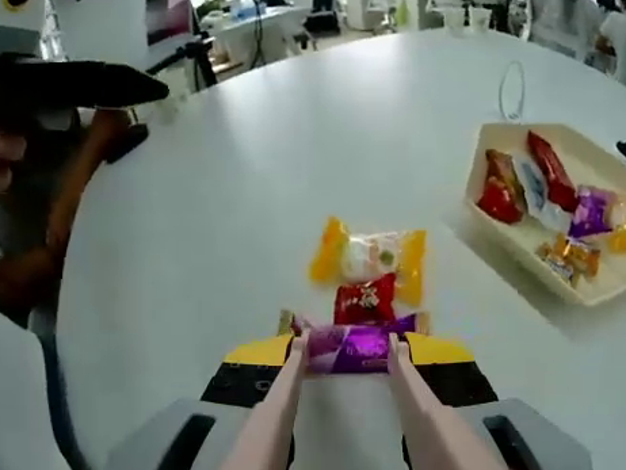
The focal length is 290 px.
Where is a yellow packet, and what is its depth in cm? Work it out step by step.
Position in the image: (346, 259)
Endpoints: (315, 253), (421, 269)
Span in pixels = √((421 − 315)² + (269 − 253)²) = 107 px
Actual span ≈ 7.1 cm
Depth = focal length × actual span / span in pixels = 290 × 7.1 / 107 = 19.2 cm
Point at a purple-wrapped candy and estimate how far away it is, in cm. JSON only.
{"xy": [339, 348], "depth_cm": 13.9}
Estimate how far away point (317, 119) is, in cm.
35.2
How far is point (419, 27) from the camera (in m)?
3.091
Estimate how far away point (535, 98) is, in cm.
36.9
